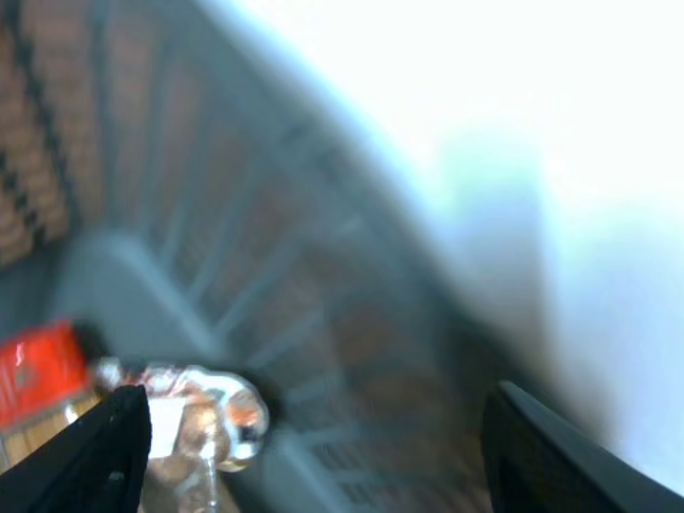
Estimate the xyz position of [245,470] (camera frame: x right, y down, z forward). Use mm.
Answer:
(-71, 157, 334)

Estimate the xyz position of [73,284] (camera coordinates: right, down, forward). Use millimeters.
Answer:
(-202, 21, 336)

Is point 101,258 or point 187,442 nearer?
point 187,442

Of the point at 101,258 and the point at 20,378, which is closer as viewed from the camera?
the point at 20,378

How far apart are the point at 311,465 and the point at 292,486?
2.1 centimetres

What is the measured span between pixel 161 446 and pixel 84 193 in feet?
0.591

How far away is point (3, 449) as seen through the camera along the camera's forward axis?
0.296 m

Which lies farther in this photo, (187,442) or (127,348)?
(127,348)

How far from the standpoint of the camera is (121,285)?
1.130ft

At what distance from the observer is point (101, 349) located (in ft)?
1.091

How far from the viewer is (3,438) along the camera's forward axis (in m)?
0.297

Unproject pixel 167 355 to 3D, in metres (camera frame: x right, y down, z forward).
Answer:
(-0.132, 0.075, 0.343)

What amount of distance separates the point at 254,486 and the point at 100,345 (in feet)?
0.507

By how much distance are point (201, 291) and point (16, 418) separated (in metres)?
0.149

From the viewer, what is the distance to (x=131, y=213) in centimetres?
32.9

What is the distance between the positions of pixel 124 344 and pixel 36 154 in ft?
0.479

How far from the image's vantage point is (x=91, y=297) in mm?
337

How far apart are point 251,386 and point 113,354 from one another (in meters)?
0.105

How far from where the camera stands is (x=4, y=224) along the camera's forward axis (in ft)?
0.935

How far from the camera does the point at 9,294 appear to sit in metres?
0.324

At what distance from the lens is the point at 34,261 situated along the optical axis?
0.327 metres
